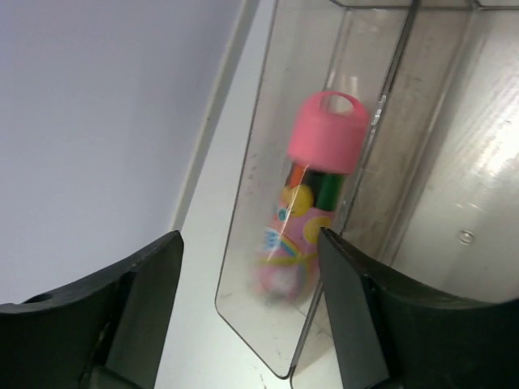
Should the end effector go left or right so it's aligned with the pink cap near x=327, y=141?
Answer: right
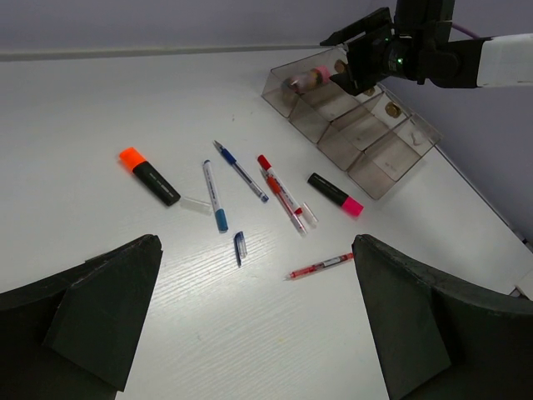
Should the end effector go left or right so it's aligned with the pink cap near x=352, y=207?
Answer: right
